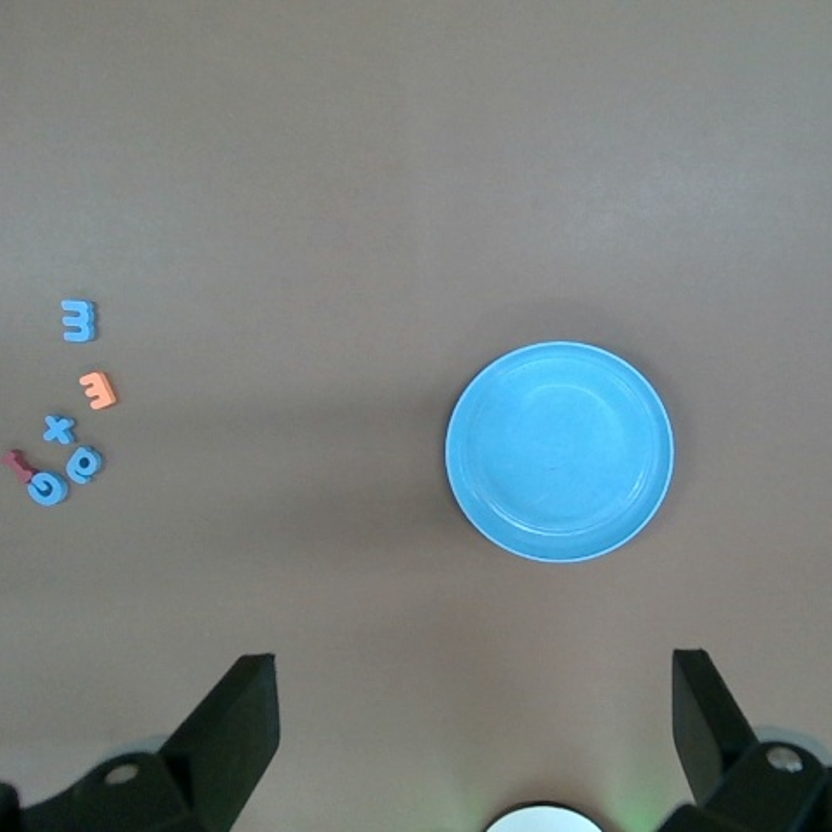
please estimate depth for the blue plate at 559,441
59.9 centimeters
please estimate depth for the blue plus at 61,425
61.5 centimeters
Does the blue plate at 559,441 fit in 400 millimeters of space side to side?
yep
